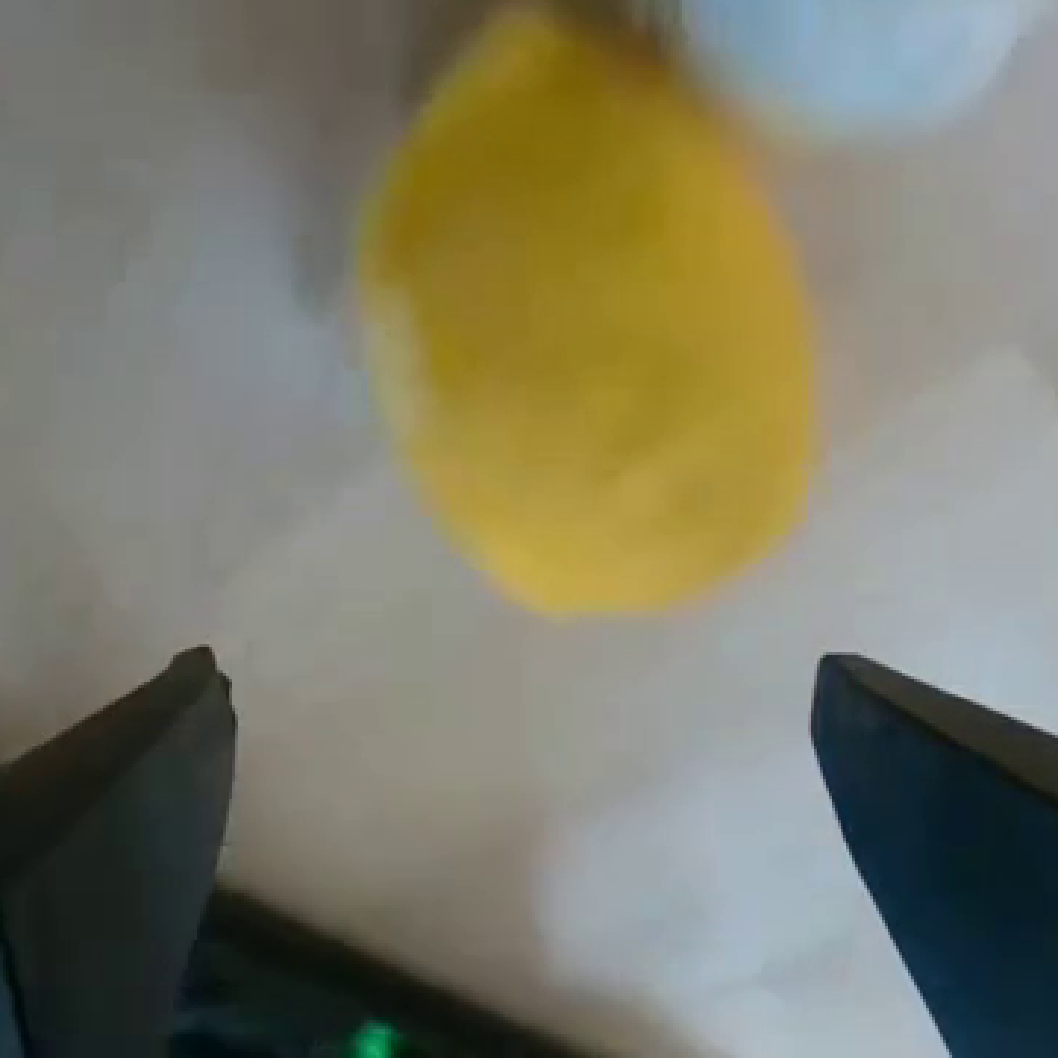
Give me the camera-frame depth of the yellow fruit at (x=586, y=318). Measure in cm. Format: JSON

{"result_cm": 8.7}

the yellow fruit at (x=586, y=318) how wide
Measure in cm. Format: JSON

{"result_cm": 4.2}

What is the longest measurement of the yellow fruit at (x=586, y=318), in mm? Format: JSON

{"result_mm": 62}

